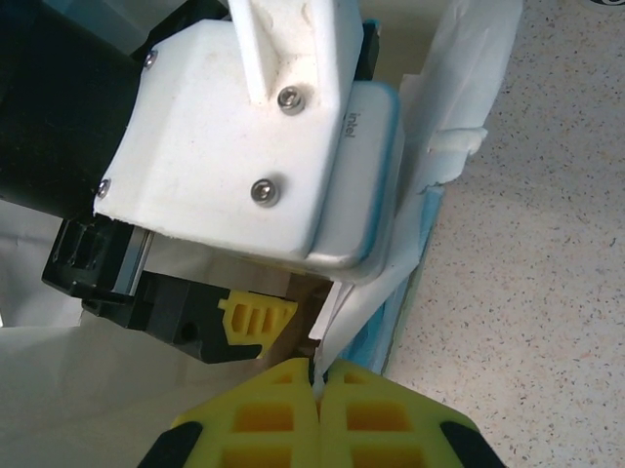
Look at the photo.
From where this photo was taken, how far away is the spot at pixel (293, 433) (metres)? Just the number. 0.061
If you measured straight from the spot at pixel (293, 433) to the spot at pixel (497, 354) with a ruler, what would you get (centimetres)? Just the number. 30.2
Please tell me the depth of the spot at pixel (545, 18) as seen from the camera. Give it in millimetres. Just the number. 332
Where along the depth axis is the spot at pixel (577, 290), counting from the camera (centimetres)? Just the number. 30.6
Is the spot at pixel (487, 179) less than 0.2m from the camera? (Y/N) N
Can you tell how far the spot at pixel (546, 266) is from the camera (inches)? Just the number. 12.3
